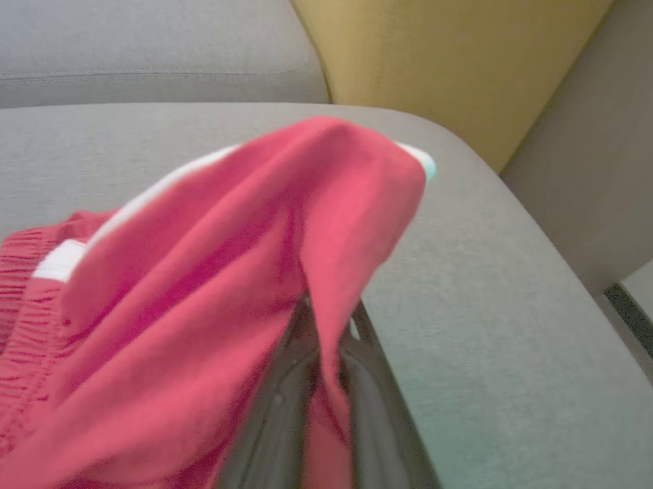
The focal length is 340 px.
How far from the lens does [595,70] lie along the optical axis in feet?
1.471

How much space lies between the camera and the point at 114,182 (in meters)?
0.209

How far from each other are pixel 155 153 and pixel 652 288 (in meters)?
0.871

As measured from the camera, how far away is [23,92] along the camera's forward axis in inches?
14.39

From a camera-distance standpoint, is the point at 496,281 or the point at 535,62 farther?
the point at 535,62

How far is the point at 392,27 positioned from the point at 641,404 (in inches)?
16.15

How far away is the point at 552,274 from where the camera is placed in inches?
9.07

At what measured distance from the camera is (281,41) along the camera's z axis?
1.558 ft

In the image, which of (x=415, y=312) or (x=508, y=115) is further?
(x=508, y=115)

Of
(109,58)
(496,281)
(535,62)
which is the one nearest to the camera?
(496,281)

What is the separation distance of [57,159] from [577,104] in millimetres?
608

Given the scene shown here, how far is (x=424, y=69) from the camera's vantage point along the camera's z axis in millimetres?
415

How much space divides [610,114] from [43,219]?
0.610 metres

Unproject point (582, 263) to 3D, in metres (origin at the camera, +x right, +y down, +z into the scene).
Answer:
(0.454, 0.034, 0.583)

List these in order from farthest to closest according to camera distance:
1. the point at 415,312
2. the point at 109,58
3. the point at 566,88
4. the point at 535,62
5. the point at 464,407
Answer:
the point at 566,88 > the point at 535,62 > the point at 109,58 > the point at 415,312 > the point at 464,407

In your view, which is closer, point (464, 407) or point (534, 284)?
point (464, 407)

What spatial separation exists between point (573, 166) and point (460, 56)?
25.4 centimetres

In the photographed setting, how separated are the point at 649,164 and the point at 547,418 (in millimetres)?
436

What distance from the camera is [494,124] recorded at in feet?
1.641

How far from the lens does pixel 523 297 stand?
209mm

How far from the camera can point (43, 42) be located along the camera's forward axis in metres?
0.379

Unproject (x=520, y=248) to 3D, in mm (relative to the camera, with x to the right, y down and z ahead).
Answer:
(142, 3, 243)

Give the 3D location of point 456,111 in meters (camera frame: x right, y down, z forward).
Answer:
(0.175, -0.180, 0.464)
